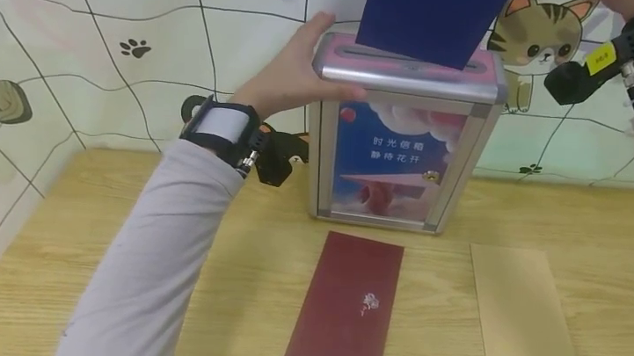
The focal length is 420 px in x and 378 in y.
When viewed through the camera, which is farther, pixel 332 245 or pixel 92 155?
pixel 92 155

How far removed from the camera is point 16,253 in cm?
55.4

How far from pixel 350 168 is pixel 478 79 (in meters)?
0.181

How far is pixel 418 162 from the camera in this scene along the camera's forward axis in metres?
0.482

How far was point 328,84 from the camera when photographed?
0.385 metres

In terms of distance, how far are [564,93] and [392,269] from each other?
0.329 m

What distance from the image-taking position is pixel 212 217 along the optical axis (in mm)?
323

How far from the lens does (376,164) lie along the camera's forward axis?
0.499 m

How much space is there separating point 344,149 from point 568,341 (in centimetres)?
37.4

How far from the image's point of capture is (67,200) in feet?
2.052

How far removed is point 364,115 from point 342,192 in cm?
14.1

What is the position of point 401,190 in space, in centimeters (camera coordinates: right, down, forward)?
(10.9, 1.8, 52.8)

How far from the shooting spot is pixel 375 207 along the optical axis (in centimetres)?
56.1

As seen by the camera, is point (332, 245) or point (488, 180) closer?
point (332, 245)

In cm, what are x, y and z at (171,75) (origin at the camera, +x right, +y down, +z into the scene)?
(-18.2, -14.2, 55.7)

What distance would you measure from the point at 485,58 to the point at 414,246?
0.282 meters

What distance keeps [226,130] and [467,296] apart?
38.0 centimetres

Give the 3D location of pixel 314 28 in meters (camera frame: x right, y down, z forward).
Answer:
(-0.001, -0.160, 0.420)

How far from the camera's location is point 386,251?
563 mm

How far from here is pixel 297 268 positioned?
545 millimetres
